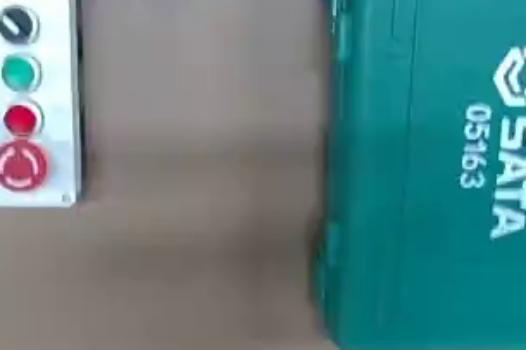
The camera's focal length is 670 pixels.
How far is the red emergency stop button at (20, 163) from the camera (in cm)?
48.2
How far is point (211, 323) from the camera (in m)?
0.602
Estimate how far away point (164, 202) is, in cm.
57.4
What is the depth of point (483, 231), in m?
0.505
